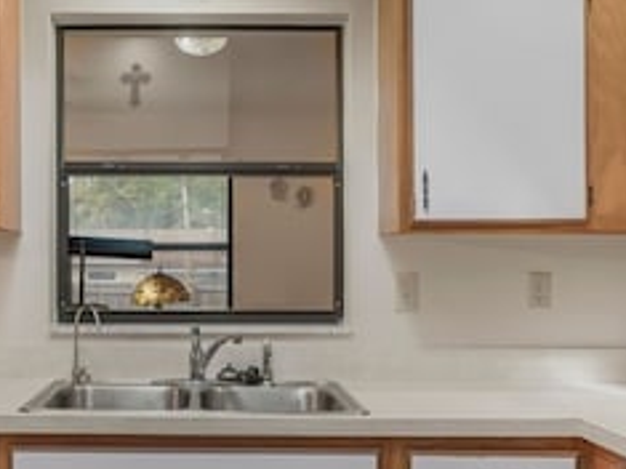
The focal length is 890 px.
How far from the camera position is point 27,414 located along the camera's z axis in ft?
6.58

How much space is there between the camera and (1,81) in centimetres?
233

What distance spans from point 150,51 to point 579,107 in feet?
4.20

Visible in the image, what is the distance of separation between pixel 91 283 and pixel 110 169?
36cm

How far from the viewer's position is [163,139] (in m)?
2.77

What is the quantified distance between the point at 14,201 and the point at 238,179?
0.70m

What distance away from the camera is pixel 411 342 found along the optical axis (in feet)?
9.00

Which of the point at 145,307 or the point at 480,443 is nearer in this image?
the point at 480,443

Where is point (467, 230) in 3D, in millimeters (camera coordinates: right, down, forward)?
(412, -8, 2477)

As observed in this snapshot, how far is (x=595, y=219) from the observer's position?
8.21ft

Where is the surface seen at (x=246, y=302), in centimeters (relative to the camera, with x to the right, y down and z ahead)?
(-22, 22, 277)

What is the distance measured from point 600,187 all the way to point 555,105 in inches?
10.1

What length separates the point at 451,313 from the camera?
9.05ft

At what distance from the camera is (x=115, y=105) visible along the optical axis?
9.00 ft

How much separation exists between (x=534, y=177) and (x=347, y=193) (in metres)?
0.57

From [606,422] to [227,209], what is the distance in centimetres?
129

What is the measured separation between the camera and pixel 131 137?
275 cm

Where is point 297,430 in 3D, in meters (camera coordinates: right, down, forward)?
(-0.04, 0.46, 2.05)

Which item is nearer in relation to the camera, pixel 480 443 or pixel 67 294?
pixel 480 443

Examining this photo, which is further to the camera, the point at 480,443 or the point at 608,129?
the point at 608,129

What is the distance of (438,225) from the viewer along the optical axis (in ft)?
8.06
